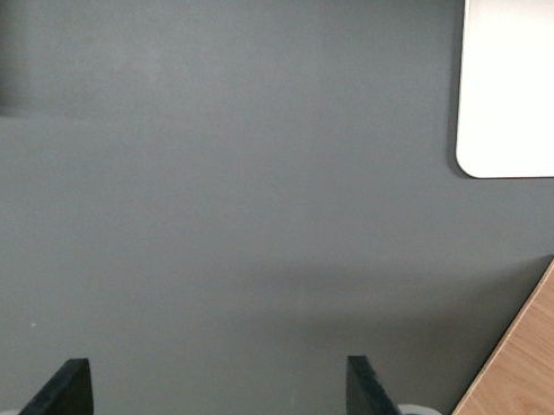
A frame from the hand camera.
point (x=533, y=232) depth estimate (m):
0.62
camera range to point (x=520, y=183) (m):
0.61
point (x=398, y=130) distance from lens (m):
0.59
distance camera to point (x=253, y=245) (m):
0.60
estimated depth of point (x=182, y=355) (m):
0.62
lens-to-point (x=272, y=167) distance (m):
0.59
